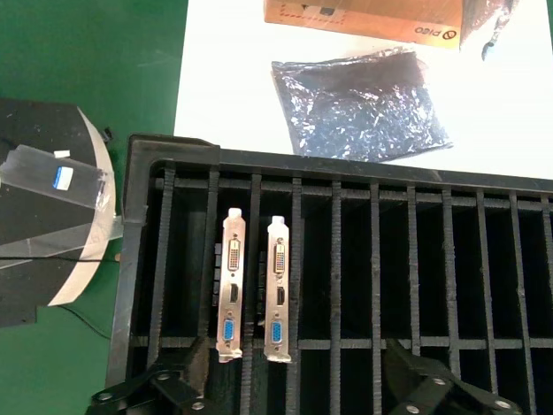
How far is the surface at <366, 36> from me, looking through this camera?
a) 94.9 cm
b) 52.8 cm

b) 52.8 cm

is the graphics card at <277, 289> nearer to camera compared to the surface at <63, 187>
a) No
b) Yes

b) Yes

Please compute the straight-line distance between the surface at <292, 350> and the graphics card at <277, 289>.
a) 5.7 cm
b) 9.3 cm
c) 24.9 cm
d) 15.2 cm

a) 5.7 cm

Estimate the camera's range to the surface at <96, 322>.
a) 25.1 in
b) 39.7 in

b) 39.7 in

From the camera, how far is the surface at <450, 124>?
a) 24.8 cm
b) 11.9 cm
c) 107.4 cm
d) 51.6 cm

d) 51.6 cm

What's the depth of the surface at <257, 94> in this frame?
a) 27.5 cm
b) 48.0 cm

b) 48.0 cm

